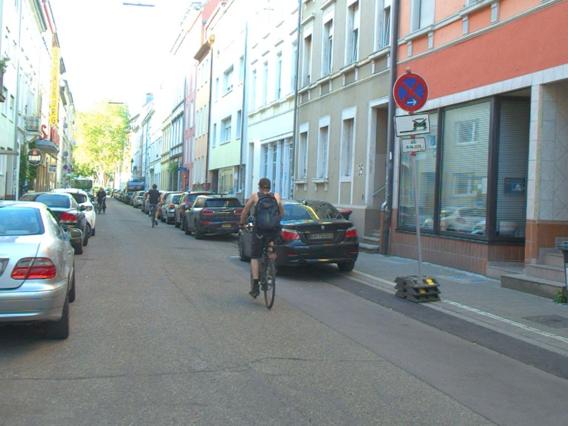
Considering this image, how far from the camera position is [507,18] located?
1413cm

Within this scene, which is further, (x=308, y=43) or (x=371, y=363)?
(x=308, y=43)

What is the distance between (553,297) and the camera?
12165 mm

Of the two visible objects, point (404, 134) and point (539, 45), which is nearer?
point (404, 134)

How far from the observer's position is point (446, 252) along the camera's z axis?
16847 millimetres

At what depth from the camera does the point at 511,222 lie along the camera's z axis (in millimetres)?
15208

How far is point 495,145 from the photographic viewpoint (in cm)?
1508

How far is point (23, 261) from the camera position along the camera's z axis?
692cm

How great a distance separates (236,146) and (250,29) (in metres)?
6.00

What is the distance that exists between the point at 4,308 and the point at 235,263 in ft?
36.0

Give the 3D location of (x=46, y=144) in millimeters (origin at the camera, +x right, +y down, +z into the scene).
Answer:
(-17134, -4704, 53912)

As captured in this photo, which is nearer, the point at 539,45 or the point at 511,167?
the point at 539,45

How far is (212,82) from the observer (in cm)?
4941

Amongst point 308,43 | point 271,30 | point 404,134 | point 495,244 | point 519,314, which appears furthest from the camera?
point 271,30

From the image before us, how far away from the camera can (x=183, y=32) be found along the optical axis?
213ft

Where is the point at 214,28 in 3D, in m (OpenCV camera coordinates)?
(-4.36, -11.06, 47.42)

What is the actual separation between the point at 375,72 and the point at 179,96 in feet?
166

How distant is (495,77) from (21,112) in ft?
114

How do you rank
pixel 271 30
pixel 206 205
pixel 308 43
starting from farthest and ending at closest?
pixel 271 30
pixel 308 43
pixel 206 205

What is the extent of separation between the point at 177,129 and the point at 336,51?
157 feet

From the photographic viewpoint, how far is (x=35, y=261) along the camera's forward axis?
22.7 ft

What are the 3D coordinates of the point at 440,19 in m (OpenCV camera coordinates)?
(3.53, -4.17, 17.40)

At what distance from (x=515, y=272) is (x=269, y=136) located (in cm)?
2066
